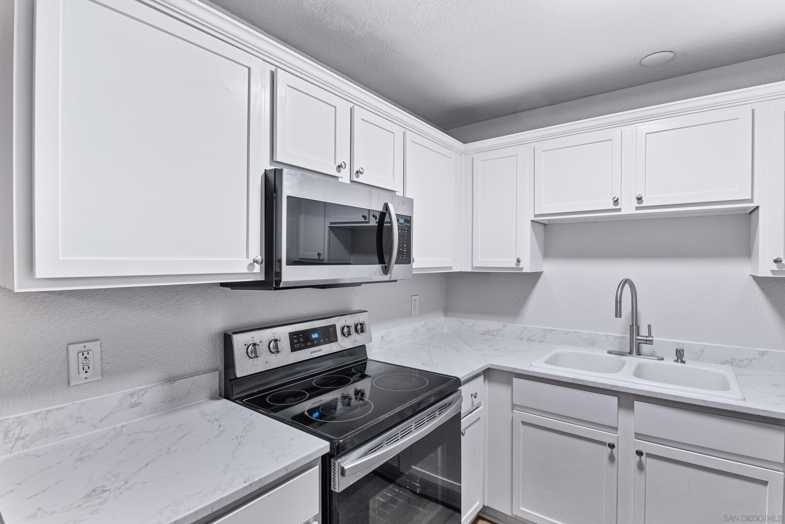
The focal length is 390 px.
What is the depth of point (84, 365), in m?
1.212
